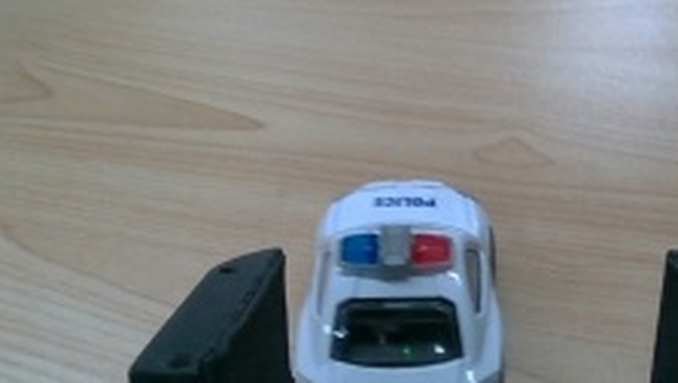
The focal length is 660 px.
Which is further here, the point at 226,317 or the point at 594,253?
the point at 594,253

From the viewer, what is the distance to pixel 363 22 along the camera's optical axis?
0.744ft

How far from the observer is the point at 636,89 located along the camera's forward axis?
0.192 m

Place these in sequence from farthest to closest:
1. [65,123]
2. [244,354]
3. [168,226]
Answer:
[65,123]
[168,226]
[244,354]

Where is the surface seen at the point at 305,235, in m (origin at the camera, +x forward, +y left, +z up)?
(0.173, 0.008, -0.012)

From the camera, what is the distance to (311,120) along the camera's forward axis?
0.200 m

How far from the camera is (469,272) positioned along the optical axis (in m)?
0.123

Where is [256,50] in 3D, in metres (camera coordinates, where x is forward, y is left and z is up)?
(0.225, 0.026, 0.045)

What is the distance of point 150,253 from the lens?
0.577 ft

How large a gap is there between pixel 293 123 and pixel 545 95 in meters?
0.075

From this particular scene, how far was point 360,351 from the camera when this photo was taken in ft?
0.392

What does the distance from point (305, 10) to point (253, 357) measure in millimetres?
173

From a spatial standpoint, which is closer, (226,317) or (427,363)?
(226,317)

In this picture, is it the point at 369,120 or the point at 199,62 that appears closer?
the point at 369,120

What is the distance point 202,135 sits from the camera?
0.202 m

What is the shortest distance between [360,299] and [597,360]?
0.196 feet

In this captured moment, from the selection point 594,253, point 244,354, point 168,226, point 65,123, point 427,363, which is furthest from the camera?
point 65,123

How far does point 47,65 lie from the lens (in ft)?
0.761

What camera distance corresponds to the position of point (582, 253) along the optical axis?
15.8 centimetres

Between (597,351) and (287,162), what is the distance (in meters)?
0.098

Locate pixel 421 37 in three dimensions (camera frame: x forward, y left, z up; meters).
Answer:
(0.219, -0.027, 0.049)

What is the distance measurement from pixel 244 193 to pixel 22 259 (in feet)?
0.194
